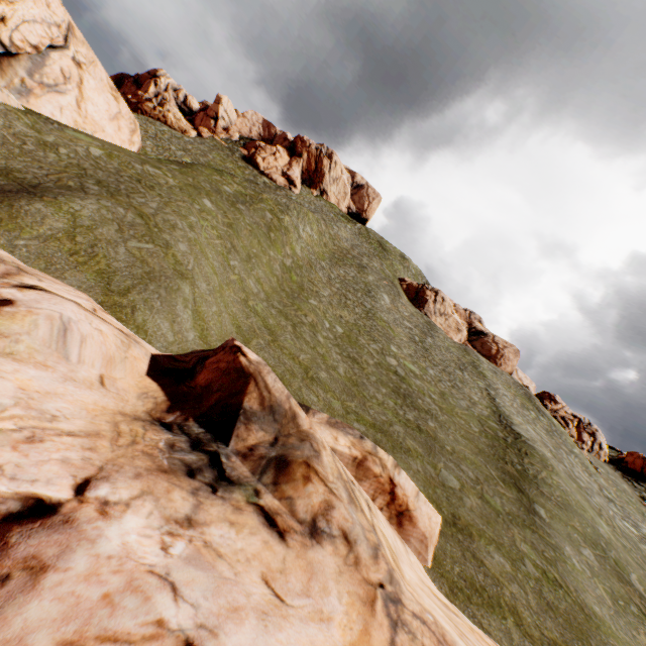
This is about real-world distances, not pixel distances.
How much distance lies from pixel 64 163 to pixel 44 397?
16.1 m

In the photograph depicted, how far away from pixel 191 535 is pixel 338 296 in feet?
103

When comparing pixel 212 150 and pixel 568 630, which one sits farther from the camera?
pixel 212 150

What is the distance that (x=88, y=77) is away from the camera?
22.4 metres

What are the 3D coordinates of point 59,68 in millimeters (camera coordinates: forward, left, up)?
(20547, 16791, 16213)

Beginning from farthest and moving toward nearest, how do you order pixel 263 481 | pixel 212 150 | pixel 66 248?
pixel 212 150 → pixel 66 248 → pixel 263 481

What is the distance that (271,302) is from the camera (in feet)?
76.9

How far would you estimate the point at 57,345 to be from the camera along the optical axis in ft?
24.5

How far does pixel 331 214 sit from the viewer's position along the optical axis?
6819cm

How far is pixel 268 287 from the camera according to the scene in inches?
985

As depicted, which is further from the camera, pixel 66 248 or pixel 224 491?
pixel 66 248

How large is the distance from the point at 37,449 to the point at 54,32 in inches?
1018

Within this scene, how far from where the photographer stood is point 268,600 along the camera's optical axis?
4801 millimetres

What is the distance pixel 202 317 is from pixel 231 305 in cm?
353

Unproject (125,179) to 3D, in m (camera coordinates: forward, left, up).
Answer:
(18.50, 11.30, 8.24)

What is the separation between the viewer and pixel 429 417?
23406 mm

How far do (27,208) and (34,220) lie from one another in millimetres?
587

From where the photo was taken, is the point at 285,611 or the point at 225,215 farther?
the point at 225,215

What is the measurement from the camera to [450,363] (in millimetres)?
39000

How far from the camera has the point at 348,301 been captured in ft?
119

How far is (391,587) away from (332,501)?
190cm

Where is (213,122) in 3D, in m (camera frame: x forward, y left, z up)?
(67.50, 22.89, 41.87)

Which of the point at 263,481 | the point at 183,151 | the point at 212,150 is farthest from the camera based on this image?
the point at 212,150
